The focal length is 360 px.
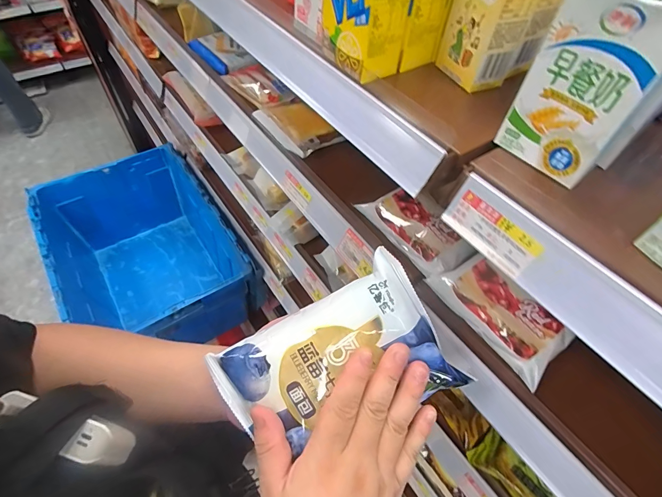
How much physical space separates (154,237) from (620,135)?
4.485 ft

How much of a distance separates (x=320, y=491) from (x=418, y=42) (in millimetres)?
370

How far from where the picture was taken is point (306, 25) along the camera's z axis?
362 millimetres

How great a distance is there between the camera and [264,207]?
2.349ft

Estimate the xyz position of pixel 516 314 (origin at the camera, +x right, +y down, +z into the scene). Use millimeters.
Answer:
(178, 63, 347)

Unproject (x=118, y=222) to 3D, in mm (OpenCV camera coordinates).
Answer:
(-755, -92, 1288)

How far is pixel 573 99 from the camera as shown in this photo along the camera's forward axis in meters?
0.225

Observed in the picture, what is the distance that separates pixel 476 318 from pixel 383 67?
24.8 centimetres

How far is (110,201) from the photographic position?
4.001 ft

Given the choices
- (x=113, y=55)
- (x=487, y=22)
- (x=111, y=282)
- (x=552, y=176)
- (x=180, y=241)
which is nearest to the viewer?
(x=552, y=176)

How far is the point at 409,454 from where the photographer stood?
0.283 m

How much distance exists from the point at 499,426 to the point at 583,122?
28.0 centimetres

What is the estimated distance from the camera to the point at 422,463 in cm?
66.0

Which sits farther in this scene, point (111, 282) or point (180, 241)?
point (180, 241)

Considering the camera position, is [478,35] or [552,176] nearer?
[552,176]

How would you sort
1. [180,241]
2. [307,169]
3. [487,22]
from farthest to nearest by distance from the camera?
1. [180,241]
2. [307,169]
3. [487,22]

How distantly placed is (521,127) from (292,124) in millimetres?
345

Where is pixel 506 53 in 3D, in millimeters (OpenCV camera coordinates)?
(146, -163, 303)

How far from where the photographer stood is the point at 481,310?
352mm

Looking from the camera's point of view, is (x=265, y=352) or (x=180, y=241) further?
(x=180, y=241)

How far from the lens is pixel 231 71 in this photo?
62.6 cm

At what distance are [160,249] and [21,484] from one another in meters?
1.180

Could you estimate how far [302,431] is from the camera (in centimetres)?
28.2
